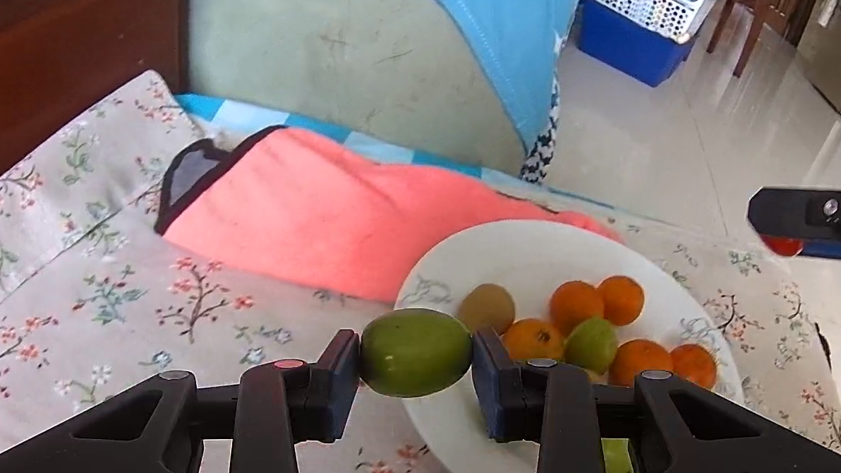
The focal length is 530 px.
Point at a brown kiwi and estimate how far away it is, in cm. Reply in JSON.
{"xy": [487, 306], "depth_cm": 25.8}
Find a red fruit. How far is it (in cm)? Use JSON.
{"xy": [785, 246], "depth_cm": 16.1}
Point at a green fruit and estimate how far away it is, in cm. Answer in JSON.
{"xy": [417, 351], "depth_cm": 13.3}
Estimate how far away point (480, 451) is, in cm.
21.1
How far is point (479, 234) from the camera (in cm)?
31.8
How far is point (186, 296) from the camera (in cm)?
26.0
